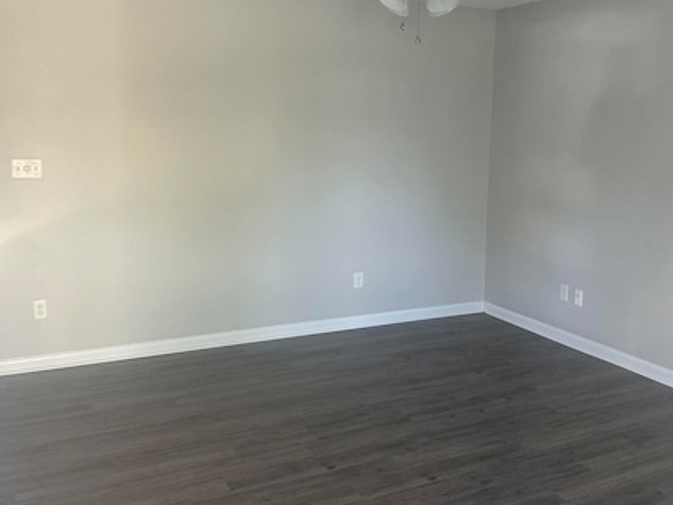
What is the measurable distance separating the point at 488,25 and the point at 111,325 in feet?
11.9

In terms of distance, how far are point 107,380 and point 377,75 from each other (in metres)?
2.79

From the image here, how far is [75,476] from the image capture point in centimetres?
309

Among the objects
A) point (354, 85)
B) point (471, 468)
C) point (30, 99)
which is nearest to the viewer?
point (471, 468)

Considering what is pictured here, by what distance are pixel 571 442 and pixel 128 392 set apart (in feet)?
8.16

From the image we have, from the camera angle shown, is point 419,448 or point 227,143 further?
point 227,143

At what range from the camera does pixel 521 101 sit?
507 cm

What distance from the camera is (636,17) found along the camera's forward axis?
397 cm

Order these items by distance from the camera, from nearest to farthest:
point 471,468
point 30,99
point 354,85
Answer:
point 471,468
point 30,99
point 354,85

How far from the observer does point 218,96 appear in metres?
4.55

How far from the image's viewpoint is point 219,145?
4.61m

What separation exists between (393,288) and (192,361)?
5.46 ft

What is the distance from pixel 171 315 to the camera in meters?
4.71

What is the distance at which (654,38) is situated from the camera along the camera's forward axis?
3.86 meters

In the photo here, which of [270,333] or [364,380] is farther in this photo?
[270,333]

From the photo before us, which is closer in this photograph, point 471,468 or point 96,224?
point 471,468

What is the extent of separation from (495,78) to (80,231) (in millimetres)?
3333

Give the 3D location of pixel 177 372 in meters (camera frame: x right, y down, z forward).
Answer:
(-0.98, 0.74, 4.35)

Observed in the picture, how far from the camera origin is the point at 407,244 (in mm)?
5322

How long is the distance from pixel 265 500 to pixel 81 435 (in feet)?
3.78

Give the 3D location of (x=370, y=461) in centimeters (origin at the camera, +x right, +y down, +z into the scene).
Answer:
(17, 97, 315)

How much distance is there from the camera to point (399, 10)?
278 centimetres

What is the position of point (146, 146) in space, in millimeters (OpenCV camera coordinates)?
(-1222, -691, 4447)
